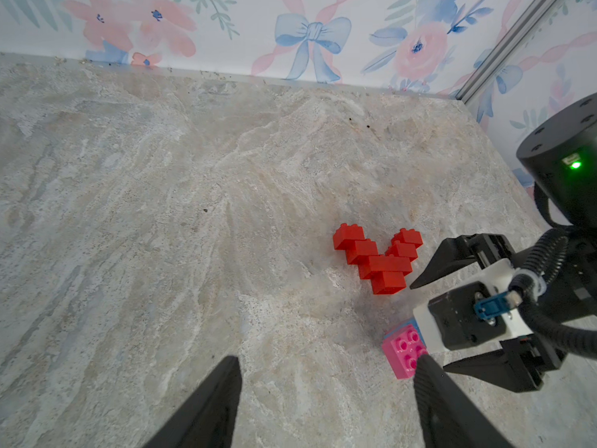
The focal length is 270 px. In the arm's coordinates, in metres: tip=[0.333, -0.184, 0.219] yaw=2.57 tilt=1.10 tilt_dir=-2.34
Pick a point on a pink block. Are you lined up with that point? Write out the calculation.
Pink block: at (402, 345)
Going straight down, the gripper lands at: (252, 391)
Error right in the image ≈ 0.123 m
Error up in the image ≈ 0.033 m
Image right, in the arm's axes = (cos(yaw), sin(yaw)) = (cos(2.57), sin(2.57)) = (-0.841, 0.541)
Image up, in the arm's axes = (-sin(yaw), cos(yaw)) = (-0.541, -0.841)
Move = error right · image right + error up · image up = 0.123 · (-0.841, 0.541) + 0.033 · (-0.541, -0.841) = (-0.121, 0.039) m
Goal = tip + move = (0.333, -0.184) + (-0.121, 0.039) = (0.212, -0.145) m
Distance to move = √((-0.121)² + 0.039²) = 0.127 m
Lined up (within 0.02 m)? 0.127 ≥ 0.02, so no
